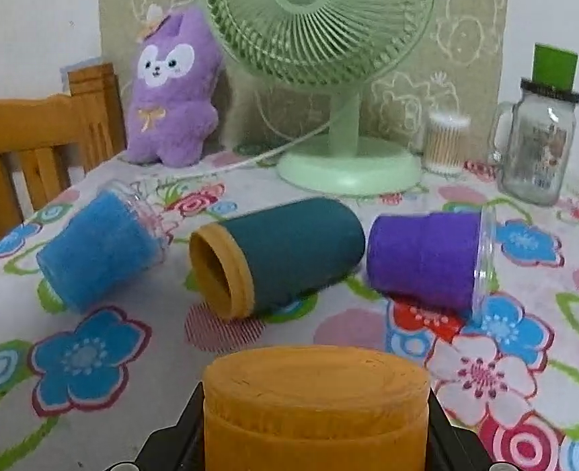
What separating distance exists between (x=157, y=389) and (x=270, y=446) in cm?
16.6

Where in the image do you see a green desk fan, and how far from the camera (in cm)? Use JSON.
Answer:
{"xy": [323, 29], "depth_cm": 33.5}

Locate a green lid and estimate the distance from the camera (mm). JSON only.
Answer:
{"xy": [555, 67], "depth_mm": 368}

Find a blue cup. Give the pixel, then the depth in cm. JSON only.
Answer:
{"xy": [101, 251], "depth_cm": 27.2}

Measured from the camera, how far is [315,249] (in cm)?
27.2

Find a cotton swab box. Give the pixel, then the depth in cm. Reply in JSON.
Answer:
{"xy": [447, 140], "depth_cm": 49.0}

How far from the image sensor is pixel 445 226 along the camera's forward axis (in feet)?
0.82

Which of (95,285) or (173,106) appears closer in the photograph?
(95,285)

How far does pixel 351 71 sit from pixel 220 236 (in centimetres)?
21.9

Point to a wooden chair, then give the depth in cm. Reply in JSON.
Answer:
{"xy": [7, 157], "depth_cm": 70.0}

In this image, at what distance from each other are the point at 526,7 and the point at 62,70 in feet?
2.45

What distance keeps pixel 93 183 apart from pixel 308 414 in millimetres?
528

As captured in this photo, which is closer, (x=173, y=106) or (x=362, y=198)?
(x=362, y=198)

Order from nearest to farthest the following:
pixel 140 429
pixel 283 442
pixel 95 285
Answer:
pixel 283 442 → pixel 140 429 → pixel 95 285

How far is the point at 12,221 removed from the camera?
0.76 meters

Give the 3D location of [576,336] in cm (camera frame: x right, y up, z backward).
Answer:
(20.6, -6.7, -23.8)

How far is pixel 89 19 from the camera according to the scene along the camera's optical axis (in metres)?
0.57

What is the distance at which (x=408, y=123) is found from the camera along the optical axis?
0.57 meters

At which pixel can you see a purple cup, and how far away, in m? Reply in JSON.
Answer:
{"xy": [427, 258], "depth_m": 0.246}

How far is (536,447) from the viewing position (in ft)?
0.55

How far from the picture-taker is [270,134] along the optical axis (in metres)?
0.62

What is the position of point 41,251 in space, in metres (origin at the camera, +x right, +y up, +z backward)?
(-0.183, -0.007, -0.265)

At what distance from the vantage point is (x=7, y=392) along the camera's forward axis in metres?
0.21
